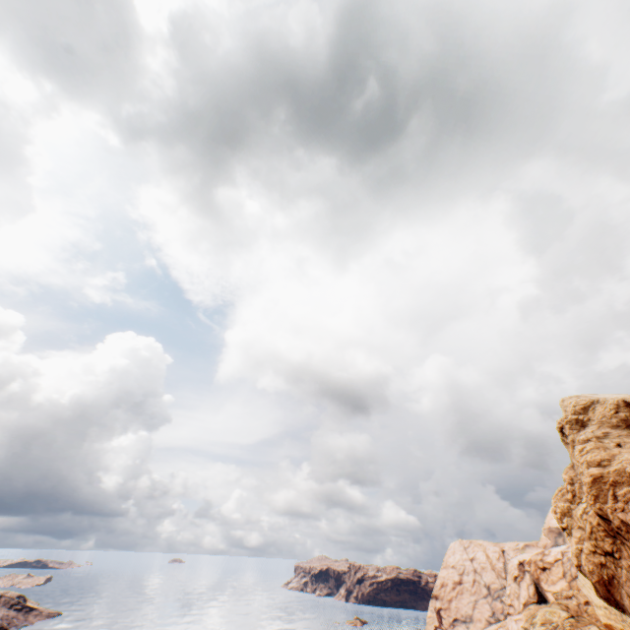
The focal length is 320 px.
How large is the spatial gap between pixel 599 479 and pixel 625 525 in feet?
11.1

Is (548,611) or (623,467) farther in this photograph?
(548,611)

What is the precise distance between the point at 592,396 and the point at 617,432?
32.0 ft

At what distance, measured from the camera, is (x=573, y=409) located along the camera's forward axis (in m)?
40.0

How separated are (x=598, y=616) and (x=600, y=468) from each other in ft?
239

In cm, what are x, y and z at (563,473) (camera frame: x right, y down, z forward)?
(2727, 1744, 3456)

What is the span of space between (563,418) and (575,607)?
218 feet

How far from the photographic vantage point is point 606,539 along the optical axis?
26.7 meters

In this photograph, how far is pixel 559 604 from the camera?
237 feet

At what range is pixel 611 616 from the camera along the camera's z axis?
60750 mm

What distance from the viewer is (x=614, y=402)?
3666 cm

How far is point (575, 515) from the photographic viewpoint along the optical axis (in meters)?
31.0

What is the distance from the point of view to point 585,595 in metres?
67.5

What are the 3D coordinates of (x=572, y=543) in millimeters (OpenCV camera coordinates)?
(24656, 21922, 30172)

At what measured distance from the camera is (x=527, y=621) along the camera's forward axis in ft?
241

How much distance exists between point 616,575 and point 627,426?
1612 centimetres

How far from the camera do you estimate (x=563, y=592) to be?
78562 mm

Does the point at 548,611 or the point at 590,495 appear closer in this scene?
the point at 590,495

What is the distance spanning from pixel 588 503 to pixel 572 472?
13.9ft

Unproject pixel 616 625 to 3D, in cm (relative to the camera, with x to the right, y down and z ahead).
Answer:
(5702, 5869, 5953)
